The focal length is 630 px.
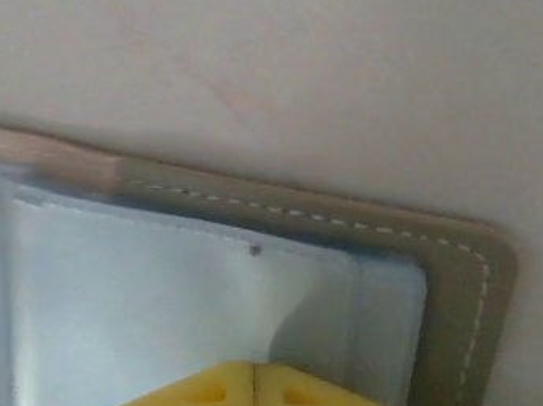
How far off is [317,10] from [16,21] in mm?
48

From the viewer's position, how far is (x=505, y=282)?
8.8 centimetres

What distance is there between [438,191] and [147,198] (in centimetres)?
4.4

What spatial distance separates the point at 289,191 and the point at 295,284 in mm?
14

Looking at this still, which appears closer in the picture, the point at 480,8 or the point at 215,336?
the point at 480,8

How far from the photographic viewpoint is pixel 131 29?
0.298ft

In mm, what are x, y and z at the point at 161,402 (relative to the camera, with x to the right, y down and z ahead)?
(-14, 25, 78)

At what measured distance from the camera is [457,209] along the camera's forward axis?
0.285 ft

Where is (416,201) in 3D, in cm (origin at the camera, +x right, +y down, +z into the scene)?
(2.0, 0.0, 8.8)

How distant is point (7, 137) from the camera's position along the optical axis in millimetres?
103

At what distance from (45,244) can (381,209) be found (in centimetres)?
5.5

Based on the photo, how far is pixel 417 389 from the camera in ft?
0.318

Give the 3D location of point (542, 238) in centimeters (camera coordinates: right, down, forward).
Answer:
(3.6, 0.5, 8.5)

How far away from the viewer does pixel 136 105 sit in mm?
95

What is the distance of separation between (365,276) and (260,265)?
0.051 ft

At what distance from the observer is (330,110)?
0.087m

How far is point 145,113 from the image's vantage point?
0.095m

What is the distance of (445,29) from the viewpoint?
79 millimetres

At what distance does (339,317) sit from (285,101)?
0.032 m
